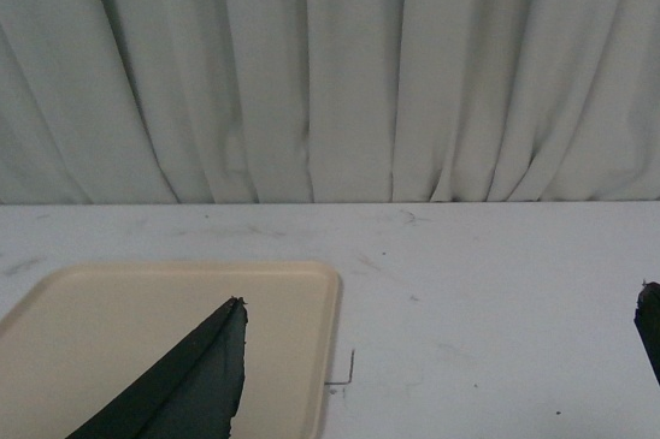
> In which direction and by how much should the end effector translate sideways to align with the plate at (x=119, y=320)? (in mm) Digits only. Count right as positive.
-257
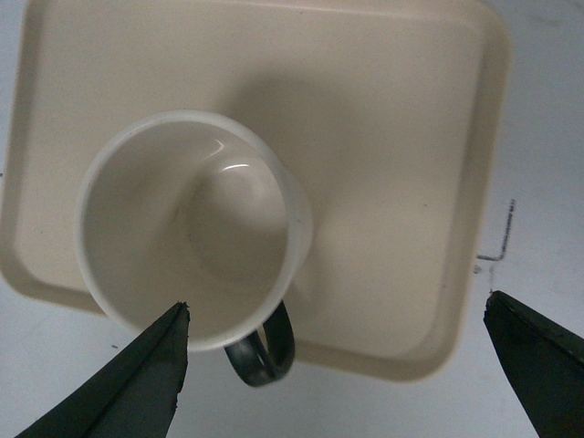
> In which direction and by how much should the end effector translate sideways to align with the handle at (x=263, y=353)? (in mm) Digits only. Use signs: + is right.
-21
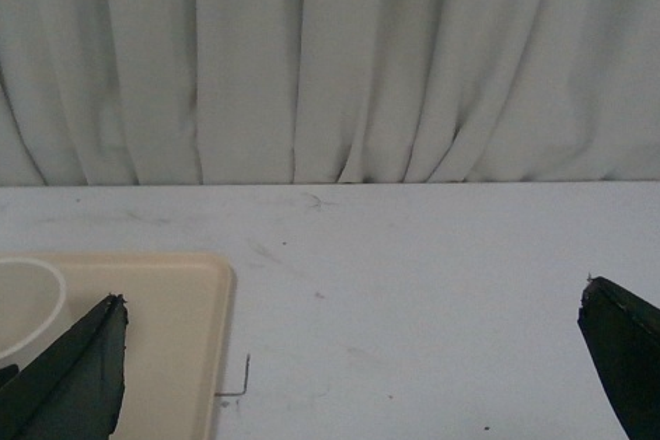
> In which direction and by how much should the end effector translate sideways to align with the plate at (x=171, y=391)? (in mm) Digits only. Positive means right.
-88
